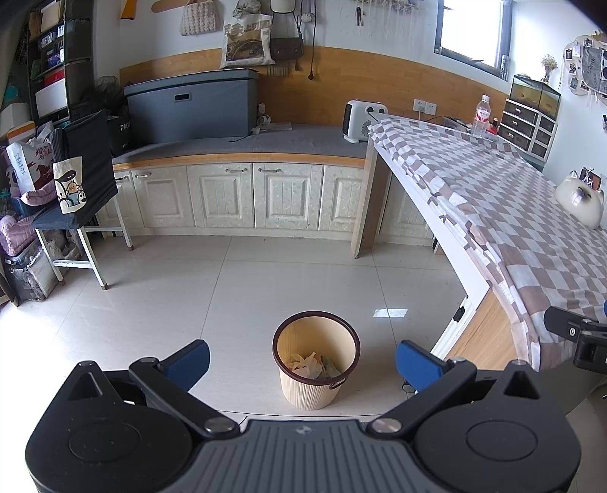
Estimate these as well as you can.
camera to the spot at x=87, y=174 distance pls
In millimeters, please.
916

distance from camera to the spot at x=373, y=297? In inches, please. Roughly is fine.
50

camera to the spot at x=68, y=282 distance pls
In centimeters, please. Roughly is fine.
122

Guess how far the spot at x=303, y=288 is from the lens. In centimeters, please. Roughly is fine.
130

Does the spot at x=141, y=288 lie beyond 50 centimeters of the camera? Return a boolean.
true

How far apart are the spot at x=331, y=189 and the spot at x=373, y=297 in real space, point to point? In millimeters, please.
579

